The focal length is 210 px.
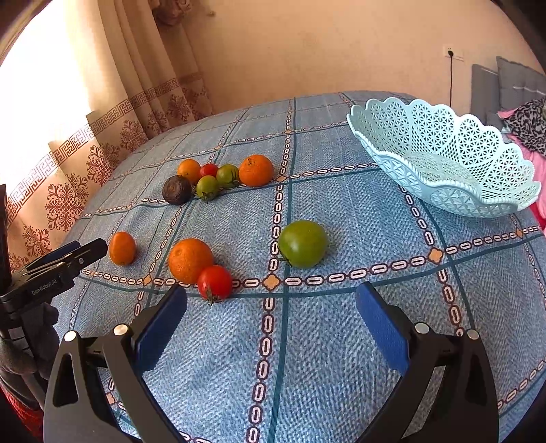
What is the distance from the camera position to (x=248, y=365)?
0.113 meters

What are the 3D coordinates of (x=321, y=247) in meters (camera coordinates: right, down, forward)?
(0.034, 0.015, 0.140)

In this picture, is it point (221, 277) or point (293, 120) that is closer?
point (221, 277)

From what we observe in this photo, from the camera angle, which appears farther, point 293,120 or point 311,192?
point 293,120

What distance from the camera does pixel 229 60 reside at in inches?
35.14

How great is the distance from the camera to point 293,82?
0.969m

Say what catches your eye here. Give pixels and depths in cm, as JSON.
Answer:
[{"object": "blue patterned cloth", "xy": [341, 341], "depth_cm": 11.1}]

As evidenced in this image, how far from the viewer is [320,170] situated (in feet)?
0.748

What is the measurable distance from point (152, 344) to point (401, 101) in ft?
1.104

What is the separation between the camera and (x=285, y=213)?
197mm

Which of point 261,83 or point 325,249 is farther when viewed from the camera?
point 261,83

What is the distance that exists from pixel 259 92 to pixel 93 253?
3.908 feet

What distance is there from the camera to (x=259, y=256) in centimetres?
17.2

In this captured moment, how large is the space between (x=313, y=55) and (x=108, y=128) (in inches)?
40.48

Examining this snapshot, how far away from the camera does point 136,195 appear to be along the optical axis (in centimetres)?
30.9

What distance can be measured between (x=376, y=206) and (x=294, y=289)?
0.334 ft

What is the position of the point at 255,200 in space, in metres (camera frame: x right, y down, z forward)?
(-0.017, -0.027, 0.224)

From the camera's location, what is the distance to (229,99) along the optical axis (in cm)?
107.3
